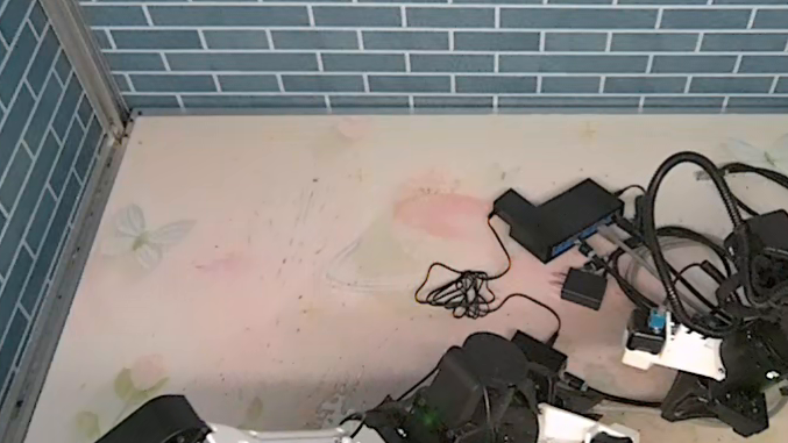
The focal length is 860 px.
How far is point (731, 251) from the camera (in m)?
0.780
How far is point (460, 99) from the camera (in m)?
1.269
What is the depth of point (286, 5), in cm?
113.6
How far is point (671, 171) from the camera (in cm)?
80.5
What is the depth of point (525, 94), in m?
1.254
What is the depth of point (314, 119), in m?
1.239
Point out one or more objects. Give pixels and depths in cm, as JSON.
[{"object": "small black power adapter", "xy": [583, 286], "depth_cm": 103.7}]
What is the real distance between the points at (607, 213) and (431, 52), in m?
0.338
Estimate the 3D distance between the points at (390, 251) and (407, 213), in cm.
6.2
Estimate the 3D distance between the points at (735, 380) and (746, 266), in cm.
10.3
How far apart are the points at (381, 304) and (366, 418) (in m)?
0.375
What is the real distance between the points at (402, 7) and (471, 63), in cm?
13.6
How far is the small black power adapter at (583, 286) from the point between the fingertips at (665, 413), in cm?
22.2
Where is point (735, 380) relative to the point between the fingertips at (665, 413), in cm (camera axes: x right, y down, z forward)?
4.5, -5.1, -8.6
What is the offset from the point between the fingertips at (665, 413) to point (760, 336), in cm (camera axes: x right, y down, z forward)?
6.3, -9.4, -10.4
